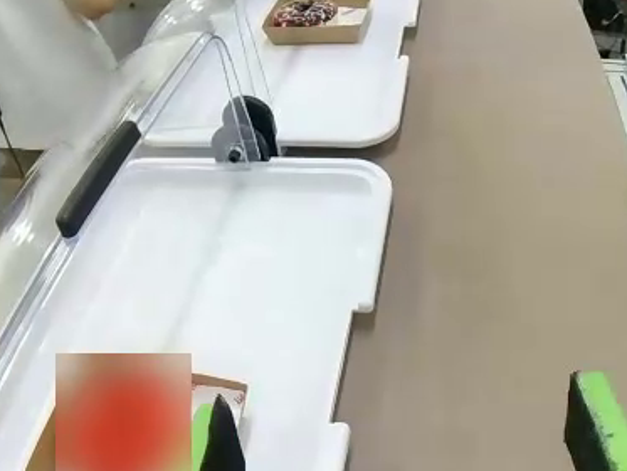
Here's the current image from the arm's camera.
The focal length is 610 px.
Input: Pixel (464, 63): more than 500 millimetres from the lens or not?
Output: yes
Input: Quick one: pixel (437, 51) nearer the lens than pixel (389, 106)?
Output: no
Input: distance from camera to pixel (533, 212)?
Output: Looks like 546 millimetres.
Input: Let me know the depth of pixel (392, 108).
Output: Looks like 646 millimetres.
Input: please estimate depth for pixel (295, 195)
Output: 586 millimetres or so.
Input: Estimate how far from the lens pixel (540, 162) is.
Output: I'd say 595 millimetres.
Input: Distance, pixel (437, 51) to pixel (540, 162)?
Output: Looks like 257 millimetres.
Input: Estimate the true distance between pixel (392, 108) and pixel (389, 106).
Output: It comes to 4 millimetres.
